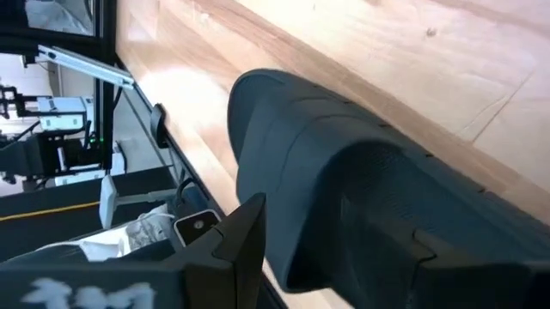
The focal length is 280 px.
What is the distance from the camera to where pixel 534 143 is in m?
0.108

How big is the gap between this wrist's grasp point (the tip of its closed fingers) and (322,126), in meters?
0.031

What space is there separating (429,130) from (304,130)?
6.7 centimetres

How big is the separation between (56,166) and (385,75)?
642 millimetres

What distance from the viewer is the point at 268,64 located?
0.210 m

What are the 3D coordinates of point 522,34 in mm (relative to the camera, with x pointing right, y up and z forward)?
(95, 47, 106)

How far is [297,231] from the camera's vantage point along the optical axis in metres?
0.113

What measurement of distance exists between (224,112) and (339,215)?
175 mm

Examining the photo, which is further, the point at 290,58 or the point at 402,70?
the point at 290,58

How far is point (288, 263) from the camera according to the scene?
0.122 m

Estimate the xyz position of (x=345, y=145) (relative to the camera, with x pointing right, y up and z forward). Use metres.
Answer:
(0.025, 0.004, 0.101)

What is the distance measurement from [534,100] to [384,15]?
0.077 m

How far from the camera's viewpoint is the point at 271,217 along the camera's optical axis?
0.417 feet

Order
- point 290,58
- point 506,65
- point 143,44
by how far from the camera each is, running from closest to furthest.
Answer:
point 506,65 < point 290,58 < point 143,44

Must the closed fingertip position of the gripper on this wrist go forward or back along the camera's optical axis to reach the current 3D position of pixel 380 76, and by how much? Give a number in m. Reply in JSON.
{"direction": "forward", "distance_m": 0.040}

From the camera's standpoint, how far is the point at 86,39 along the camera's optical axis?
47.1cm

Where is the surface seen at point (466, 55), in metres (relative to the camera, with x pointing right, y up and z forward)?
(0.083, 0.044, 0.120)

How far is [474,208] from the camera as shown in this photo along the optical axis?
107 millimetres

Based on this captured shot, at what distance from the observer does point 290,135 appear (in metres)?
0.117

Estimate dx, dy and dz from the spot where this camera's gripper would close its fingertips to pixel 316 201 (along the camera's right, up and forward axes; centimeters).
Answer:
(0.5, 0.1, 0.0)

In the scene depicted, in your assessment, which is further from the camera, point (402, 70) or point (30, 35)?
point (30, 35)

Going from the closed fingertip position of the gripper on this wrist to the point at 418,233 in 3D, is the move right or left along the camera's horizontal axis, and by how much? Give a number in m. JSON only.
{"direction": "right", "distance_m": 0.025}

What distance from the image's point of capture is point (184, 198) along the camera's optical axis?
0.310 m

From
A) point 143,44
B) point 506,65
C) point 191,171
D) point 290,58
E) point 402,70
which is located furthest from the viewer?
point 143,44

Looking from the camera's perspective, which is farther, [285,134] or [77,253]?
[77,253]

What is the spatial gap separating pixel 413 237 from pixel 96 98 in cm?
62.7

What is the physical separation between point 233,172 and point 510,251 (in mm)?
206
